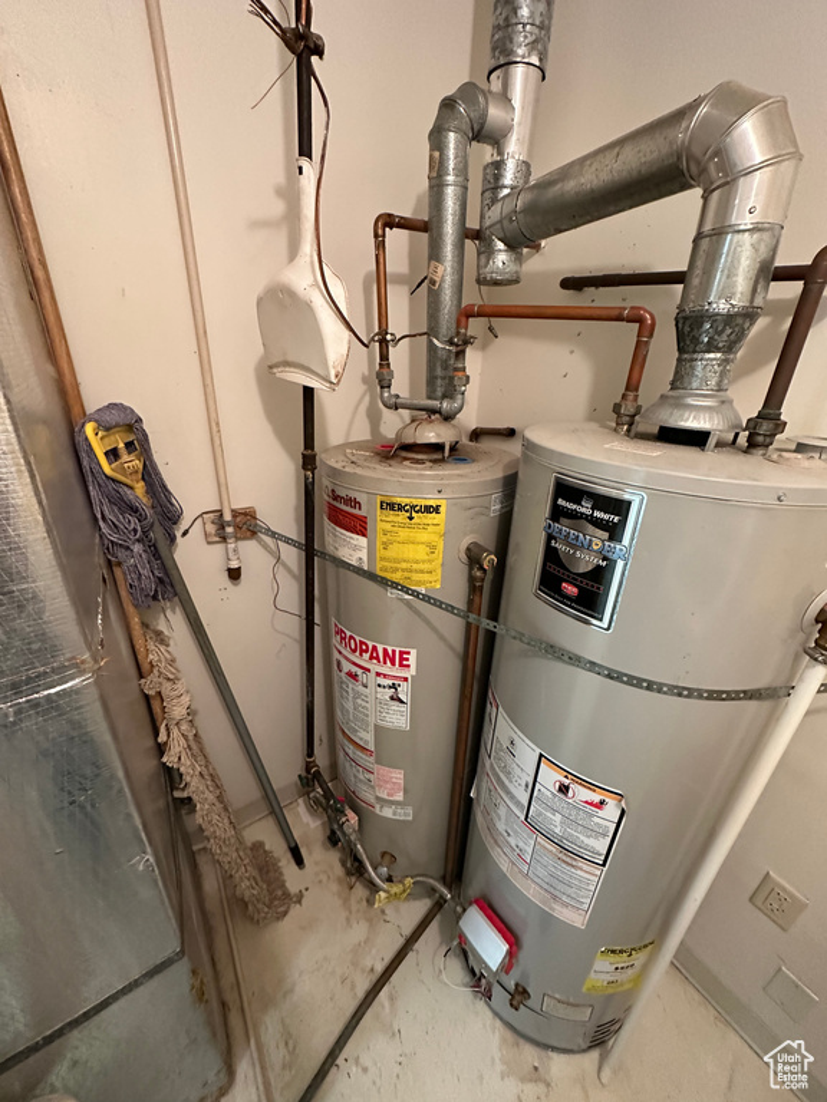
If you measured the copper water pipe located at x=467, y=706 with a tape, what would you get along its longest side? In feet, please. Return JSON.

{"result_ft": 3}

